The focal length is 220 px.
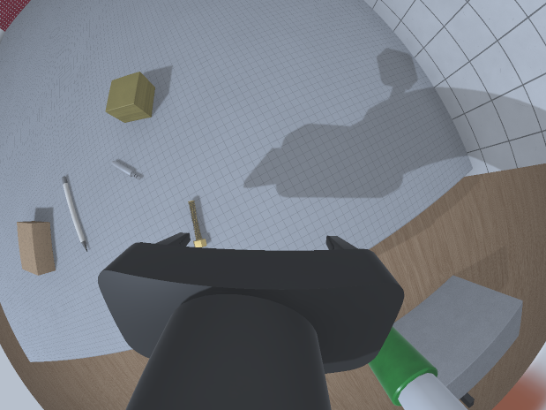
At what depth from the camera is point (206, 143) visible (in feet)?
0.748

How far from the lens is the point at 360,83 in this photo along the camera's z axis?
23.0 cm

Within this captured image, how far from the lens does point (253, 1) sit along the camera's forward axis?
228 mm

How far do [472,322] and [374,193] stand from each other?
991 mm

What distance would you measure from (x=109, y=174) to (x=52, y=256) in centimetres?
19.3

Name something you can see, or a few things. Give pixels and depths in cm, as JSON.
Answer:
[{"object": "block", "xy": [130, 98], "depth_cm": 18.4}, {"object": "bolt", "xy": [196, 226], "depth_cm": 22.0}, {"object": "plug", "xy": [124, 170], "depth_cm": 21.9}, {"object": "pen", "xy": [73, 212], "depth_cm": 21.9}, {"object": "box", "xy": [35, 246], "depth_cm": 18.8}]

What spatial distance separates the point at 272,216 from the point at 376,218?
0.118 metres

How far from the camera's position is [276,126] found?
0.752ft

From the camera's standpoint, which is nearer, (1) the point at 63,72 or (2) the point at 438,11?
(2) the point at 438,11

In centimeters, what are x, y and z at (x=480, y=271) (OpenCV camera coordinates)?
(137.8, 46.3, 96.0)

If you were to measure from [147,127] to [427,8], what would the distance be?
0.395 metres

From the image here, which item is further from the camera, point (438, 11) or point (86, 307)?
point (86, 307)

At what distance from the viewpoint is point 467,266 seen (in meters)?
0.957

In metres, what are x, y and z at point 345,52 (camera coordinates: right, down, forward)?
(0.096, -0.198, 0.230)

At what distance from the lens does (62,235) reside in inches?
8.85

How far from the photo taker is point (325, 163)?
23.0 cm

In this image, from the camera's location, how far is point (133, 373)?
92.9 cm
